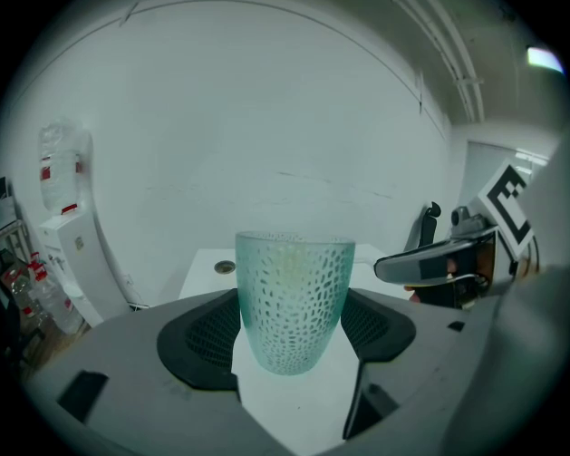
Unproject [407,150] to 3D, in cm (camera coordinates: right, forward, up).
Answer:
(106.6, 84.4, 67.9)

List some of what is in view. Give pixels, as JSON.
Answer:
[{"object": "counter", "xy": [294, 403]}, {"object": "cup", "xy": [294, 299]}]

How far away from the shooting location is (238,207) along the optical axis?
0.658 m

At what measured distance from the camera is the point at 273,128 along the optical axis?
1.841 feet

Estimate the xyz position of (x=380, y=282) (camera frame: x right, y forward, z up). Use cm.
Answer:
(35.4, 43.0, -20.6)

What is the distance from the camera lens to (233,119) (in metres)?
0.495

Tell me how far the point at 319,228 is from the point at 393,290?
0.535 meters

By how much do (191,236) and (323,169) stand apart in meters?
0.794

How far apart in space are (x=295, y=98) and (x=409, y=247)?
202.3cm

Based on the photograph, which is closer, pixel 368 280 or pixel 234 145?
pixel 368 280

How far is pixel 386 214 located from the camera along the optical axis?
1.008 meters

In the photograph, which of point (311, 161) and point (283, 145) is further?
point (311, 161)

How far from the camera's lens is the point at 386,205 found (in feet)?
3.194

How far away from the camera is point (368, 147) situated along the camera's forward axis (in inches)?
28.99

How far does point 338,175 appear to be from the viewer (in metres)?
0.753

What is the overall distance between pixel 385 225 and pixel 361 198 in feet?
1.474

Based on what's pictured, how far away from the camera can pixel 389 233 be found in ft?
3.642

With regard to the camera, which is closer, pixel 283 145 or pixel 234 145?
pixel 234 145
